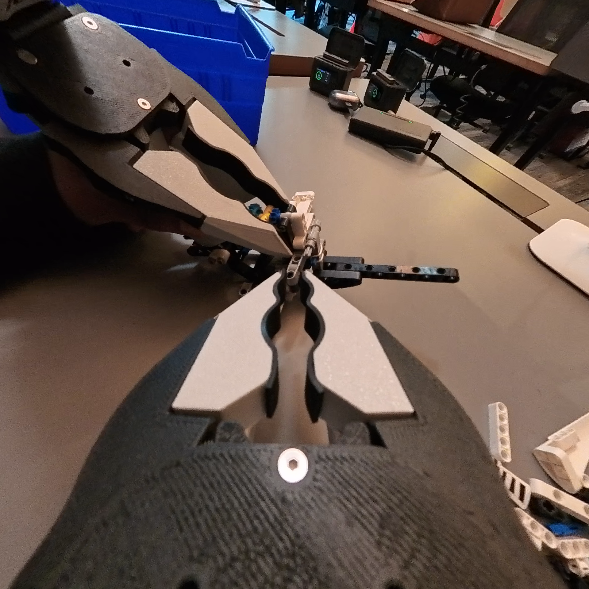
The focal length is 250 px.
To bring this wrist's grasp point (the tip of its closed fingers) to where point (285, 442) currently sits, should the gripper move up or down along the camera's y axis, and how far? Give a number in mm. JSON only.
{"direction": "down", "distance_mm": 104}

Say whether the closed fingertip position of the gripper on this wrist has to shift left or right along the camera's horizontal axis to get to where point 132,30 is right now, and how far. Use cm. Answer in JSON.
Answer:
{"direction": "left", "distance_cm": 14.3}

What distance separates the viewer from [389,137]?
40.5cm

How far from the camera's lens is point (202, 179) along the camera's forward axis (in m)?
0.141

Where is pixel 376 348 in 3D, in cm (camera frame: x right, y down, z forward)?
(2.7, 1.8, 8.2)

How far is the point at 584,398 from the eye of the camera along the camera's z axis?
0.666ft

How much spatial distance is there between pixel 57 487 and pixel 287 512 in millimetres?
150

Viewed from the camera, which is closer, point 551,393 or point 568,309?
point 551,393

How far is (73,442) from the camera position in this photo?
0.132m

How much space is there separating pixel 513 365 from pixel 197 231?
276mm

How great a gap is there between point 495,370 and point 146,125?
0.300 m

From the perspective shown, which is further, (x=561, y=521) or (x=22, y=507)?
(x=561, y=521)

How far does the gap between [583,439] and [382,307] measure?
0.540 ft

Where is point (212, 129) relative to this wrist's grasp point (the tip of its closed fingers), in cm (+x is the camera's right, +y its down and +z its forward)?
(-5.2, -8.9, 0.3)

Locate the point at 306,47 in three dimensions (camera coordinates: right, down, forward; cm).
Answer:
(2.9, -60.5, 60.5)

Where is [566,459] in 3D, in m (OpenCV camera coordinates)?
(0.172, 0.104, 0.157)

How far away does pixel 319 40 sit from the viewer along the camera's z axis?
0.686 metres

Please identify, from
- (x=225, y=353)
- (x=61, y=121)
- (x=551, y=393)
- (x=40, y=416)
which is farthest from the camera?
(x=551, y=393)

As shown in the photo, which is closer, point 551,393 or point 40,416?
point 40,416

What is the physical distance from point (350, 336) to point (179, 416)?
0.057 m

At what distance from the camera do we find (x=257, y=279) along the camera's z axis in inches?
7.69

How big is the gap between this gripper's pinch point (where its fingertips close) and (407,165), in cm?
35.8

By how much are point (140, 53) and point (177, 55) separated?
151 millimetres

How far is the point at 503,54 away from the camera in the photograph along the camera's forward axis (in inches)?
44.92

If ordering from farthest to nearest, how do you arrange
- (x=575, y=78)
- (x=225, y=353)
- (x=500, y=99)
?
1. (x=500, y=99)
2. (x=575, y=78)
3. (x=225, y=353)

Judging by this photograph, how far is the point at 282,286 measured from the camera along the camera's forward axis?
124 mm

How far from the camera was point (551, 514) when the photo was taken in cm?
14.0
